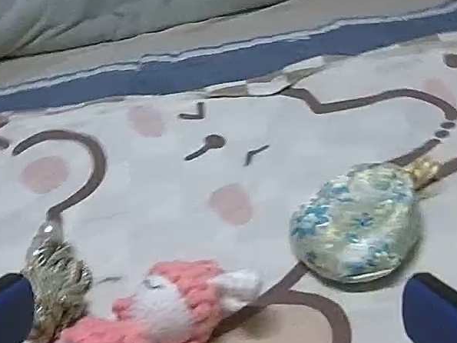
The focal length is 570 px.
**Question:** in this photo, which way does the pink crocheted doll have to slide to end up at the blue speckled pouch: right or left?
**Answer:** right

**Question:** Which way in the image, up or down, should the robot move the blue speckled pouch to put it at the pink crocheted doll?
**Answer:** down

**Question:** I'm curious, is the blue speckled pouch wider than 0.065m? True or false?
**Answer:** true

